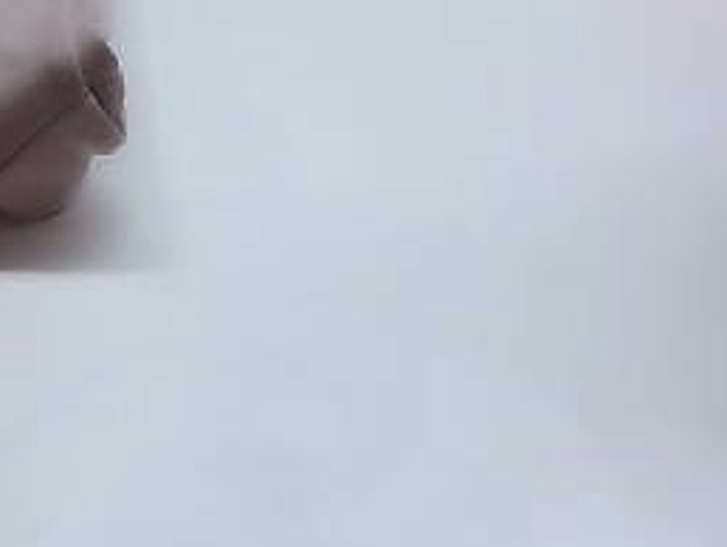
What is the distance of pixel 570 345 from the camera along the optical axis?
1.067ft

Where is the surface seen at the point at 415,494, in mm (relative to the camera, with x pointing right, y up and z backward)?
(11, -47, -280)

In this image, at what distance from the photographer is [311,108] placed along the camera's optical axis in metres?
0.39

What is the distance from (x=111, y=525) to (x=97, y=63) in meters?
0.12

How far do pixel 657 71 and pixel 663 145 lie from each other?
4.8 centimetres

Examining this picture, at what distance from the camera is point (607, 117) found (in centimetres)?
41.6

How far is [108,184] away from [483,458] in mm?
128

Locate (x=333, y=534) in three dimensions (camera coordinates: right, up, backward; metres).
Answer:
(-0.006, -0.053, -0.269)

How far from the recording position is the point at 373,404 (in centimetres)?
29.9

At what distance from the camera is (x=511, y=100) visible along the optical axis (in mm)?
415

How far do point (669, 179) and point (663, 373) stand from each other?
91 millimetres

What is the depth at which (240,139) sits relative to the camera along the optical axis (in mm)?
374

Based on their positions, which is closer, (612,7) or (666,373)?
(666,373)

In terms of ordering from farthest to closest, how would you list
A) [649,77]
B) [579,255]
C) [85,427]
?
[649,77] > [579,255] > [85,427]

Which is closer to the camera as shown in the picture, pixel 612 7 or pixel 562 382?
pixel 562 382

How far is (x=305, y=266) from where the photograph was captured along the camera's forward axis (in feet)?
1.10

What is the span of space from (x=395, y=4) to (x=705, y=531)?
0.23 m

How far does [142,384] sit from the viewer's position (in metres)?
0.29

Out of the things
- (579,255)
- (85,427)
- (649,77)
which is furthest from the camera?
(649,77)

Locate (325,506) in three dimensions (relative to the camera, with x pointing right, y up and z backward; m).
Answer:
(-0.008, -0.048, -0.274)

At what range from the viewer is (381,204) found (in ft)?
1.18

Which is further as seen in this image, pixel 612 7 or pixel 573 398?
pixel 612 7

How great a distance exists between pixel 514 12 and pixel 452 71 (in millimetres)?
53
